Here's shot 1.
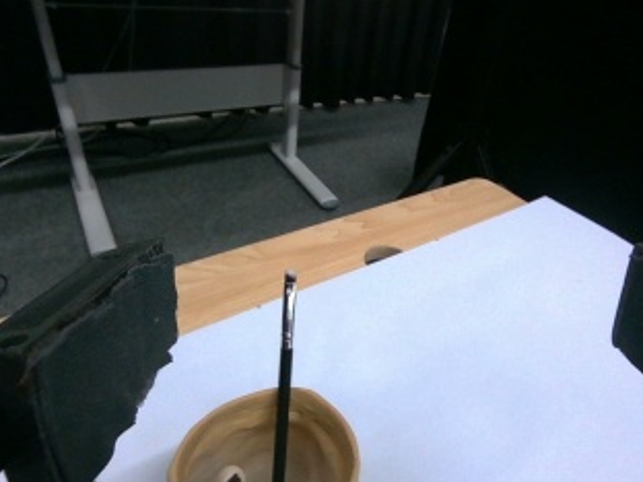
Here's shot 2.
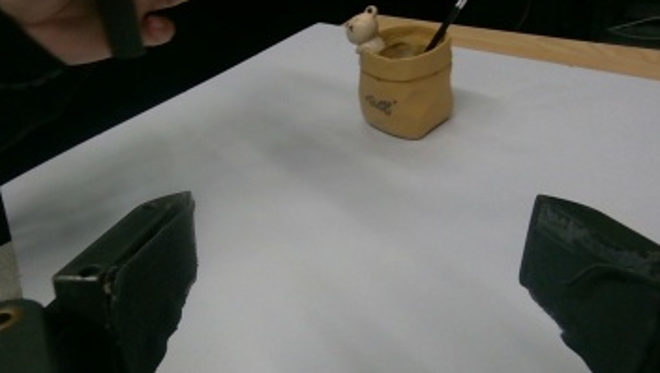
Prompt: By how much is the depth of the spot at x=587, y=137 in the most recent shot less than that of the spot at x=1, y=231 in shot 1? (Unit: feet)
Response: 4ft

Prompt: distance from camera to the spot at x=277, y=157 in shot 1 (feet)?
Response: 6ft

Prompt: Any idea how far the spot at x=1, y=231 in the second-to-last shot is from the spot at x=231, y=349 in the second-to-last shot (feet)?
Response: 5ft

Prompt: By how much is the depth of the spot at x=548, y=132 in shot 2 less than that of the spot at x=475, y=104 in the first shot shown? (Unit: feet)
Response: 3ft

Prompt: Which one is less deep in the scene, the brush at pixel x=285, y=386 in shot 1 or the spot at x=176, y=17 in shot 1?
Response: The brush at pixel x=285, y=386 in shot 1

